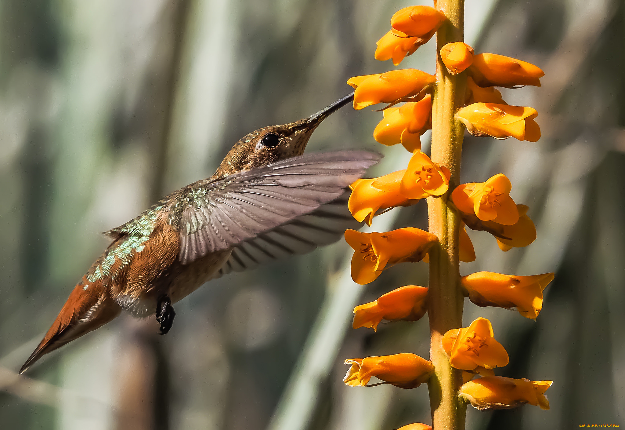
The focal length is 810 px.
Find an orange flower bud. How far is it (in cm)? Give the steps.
Position in the image: (507, 290)
Edges: (462, 284), (542, 294)
Apparent span = √((542 − 462)² + (294 − 284)²) = 81 px
Actual span ≈ 1.4 cm
Depth = focal length × actual span ÷ apparent span = 810 × 1.4 ÷ 81 = 14.0 cm
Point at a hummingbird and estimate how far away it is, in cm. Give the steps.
Position in the image: (217, 227)
Edges: (19, 372), (372, 152)
Apparent span = √((372 − 19)² + (372 − 152)²) = 416 px
Actual span ≈ 9.9 cm
Depth = focal length × actual span ÷ apparent span = 810 × 9.9 ÷ 416 = 19.3 cm
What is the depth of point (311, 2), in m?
0.239
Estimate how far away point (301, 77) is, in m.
0.242
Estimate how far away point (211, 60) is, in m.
0.237
